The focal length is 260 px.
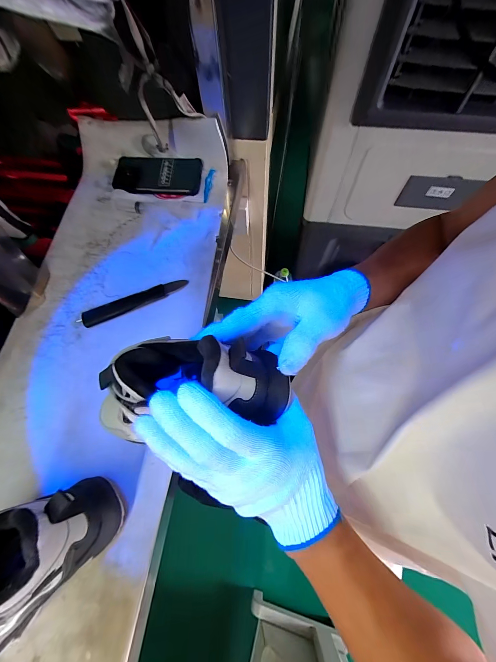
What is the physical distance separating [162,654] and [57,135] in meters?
1.46

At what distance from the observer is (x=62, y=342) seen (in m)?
0.41

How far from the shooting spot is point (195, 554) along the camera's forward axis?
920mm

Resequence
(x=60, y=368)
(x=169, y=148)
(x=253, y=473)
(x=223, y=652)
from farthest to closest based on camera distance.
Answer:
(x=223, y=652) > (x=169, y=148) > (x=60, y=368) > (x=253, y=473)

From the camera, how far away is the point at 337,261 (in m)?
0.98

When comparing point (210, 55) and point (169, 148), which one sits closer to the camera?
point (169, 148)

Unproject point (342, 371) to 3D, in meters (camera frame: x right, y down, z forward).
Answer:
(0.117, 0.050, 0.324)

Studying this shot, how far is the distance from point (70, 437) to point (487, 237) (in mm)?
513

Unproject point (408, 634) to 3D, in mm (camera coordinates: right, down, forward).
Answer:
(133, 251, 218)

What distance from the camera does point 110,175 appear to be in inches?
20.61

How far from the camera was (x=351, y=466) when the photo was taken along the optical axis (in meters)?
0.29

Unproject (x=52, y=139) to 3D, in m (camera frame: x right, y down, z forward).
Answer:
(-0.437, -0.426, 0.587)

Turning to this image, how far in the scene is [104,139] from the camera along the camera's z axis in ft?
1.73

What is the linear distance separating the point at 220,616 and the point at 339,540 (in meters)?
0.99

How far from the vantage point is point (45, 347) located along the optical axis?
405mm

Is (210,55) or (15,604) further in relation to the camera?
(210,55)

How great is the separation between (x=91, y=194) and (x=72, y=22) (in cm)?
27.4

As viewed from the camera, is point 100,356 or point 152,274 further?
point 152,274

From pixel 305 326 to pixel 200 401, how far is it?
0.393 ft

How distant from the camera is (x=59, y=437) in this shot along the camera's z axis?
14.03 inches

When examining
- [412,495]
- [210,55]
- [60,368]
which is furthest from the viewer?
[210,55]

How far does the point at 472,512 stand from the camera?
21.1 centimetres

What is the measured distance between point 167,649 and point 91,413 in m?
1.00
